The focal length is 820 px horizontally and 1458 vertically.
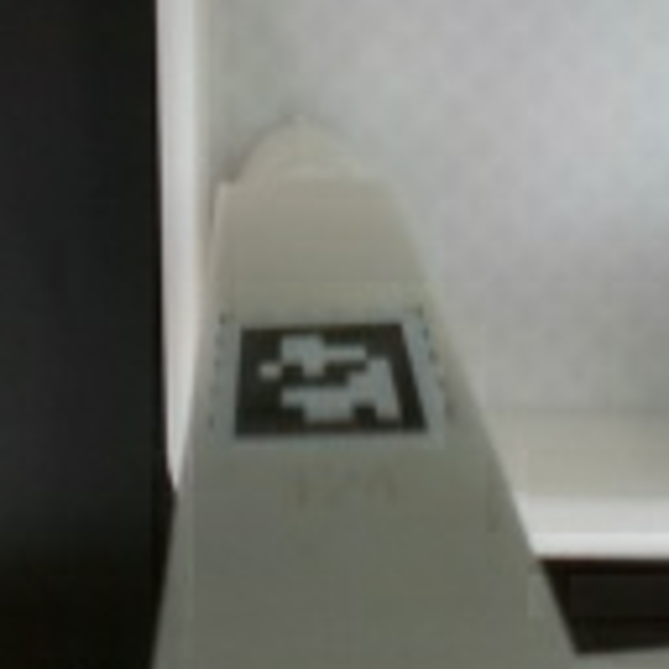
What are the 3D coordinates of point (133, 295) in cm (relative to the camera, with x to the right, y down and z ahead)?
(-4.3, -0.5, 17.4)

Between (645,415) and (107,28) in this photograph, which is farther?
(645,415)

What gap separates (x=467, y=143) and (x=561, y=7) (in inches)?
0.91

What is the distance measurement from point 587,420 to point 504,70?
0.047m

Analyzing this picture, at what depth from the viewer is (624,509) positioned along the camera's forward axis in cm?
17.4

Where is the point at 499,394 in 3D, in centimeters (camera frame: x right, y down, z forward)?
(3.5, 0.7, 18.1)

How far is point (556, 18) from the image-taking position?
167 mm

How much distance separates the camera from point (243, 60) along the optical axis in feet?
0.539

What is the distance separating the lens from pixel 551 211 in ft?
0.571

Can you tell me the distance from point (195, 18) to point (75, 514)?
2.70 inches

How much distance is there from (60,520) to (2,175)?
4.5 centimetres

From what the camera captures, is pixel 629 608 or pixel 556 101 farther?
pixel 629 608

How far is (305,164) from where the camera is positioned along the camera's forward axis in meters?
0.164

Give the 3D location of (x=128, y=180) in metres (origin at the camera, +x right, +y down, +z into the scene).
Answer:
(-0.043, -0.018, 0.169)

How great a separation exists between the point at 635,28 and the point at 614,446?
0.161 ft

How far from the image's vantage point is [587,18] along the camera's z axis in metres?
0.167

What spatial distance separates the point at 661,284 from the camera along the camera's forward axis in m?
0.178

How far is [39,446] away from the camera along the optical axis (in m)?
0.179

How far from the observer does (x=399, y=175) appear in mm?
171

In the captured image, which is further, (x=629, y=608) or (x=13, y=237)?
(x=629, y=608)

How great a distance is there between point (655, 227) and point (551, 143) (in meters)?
0.025
